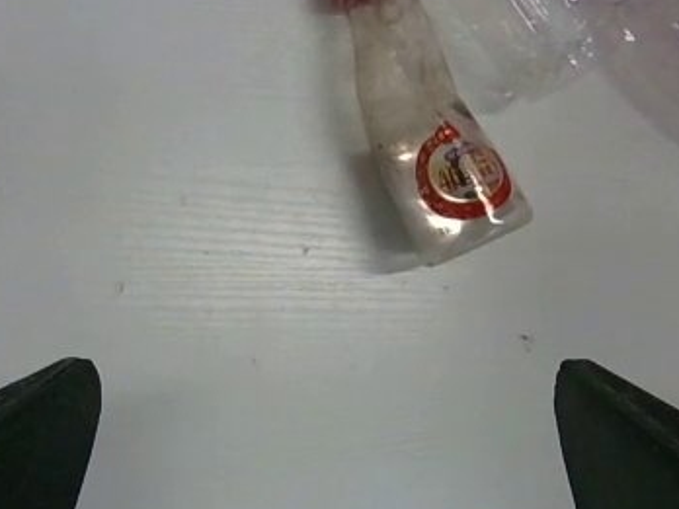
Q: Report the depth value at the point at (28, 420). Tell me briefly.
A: Estimated at 11.9 centimetres.
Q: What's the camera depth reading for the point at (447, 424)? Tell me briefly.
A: Around 37.5 centimetres.
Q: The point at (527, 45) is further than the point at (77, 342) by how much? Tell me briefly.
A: It's 9.4 centimetres farther away.
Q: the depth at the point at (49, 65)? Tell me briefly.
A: Maybe 32.4 centimetres.
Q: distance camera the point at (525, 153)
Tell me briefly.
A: Approximately 40.5 centimetres.
